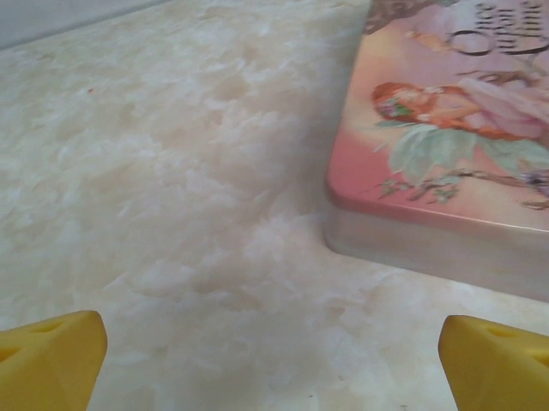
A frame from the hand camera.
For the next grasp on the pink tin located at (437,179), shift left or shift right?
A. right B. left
A.
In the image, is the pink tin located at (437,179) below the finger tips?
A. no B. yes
A.
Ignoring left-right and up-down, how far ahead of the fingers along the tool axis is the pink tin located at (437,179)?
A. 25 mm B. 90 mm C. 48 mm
B.
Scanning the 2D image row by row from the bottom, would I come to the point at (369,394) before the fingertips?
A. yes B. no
A.
